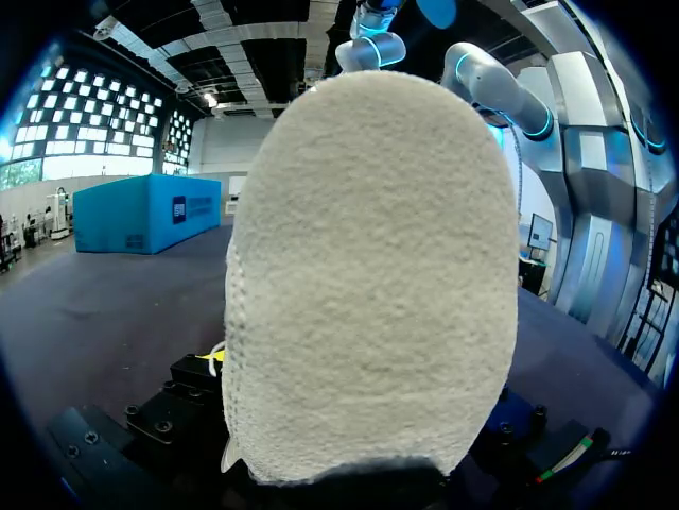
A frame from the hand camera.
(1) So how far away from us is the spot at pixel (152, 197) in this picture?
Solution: Judging by eye, the spot at pixel (152, 197) is 11 in from the camera.
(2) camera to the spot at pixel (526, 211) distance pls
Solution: The spot at pixel (526, 211) has a depth from the camera of 86 in.
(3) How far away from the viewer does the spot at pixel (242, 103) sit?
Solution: The range from the camera to the spot at pixel (242, 103) is 204 in.
